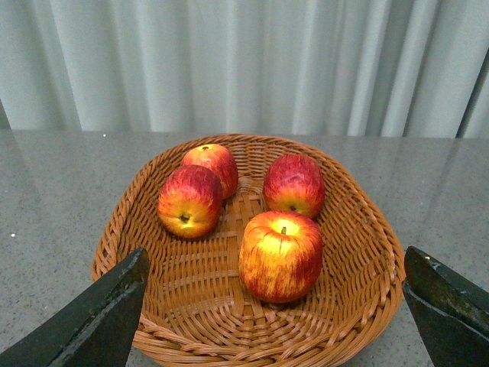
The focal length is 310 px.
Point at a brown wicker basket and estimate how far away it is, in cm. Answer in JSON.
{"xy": [201, 320], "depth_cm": 24.0}
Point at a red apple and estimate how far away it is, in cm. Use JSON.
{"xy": [294, 183], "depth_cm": 31.7}
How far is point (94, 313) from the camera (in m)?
0.069
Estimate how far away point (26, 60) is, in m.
0.593
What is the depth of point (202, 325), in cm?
23.6
